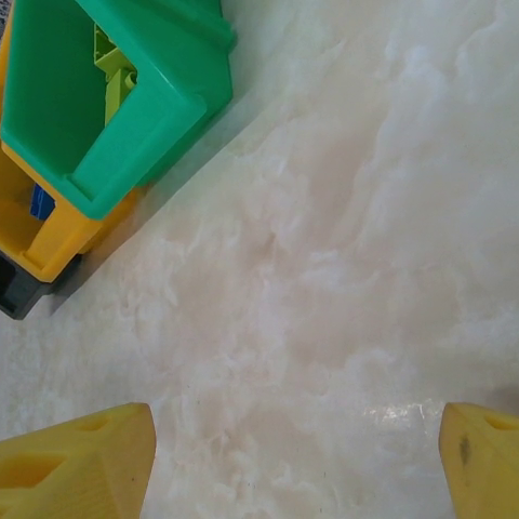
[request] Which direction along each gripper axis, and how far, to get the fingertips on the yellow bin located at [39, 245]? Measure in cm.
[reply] Left by 18.5cm / down by 4.9cm / forward by 21.3cm.
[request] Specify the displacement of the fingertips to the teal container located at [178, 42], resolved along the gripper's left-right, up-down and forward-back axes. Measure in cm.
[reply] Left by 5.2cm / up by 7.9cm / forward by 14.2cm.
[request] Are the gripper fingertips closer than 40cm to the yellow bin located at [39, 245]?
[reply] Yes.
